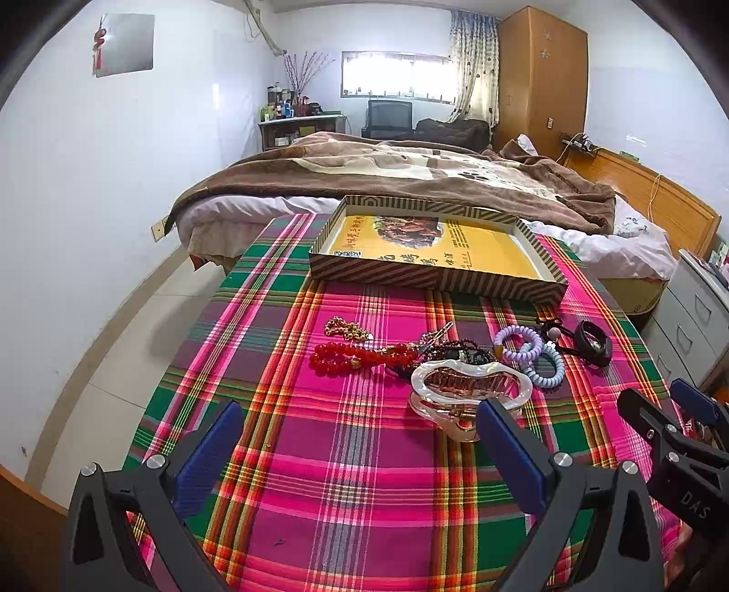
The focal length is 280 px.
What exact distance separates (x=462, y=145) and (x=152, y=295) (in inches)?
98.09

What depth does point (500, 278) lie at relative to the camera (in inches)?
11.23

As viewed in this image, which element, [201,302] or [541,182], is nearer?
[201,302]

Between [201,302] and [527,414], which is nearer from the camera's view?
[527,414]

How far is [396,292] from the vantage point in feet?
1.024

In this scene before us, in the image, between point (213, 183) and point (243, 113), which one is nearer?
point (213, 183)

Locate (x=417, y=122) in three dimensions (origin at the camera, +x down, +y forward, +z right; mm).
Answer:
(-1901, 2183, 539)

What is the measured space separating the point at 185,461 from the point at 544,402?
0.833 ft

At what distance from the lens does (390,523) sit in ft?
0.452

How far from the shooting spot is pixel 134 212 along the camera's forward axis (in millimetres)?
952

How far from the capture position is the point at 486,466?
0.537 feet

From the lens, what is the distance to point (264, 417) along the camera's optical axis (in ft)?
0.635

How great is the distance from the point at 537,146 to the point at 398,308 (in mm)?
2208

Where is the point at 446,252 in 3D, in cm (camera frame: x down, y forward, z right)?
(-9.3, 37.6, 12.0)

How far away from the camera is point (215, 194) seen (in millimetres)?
648

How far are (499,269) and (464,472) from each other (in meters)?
0.283

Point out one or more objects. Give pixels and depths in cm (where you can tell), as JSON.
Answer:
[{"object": "brown blanket", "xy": [410, 178], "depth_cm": 86.1}, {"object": "gold chain", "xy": [346, 328]}, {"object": "plaid tablecloth", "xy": [346, 456], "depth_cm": 17.4}, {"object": "red bead bracelet", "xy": [360, 355]}, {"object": "black band", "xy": [592, 349]}, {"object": "open shallow box", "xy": [433, 278], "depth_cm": 30.2}]

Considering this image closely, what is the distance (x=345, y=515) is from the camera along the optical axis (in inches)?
5.59
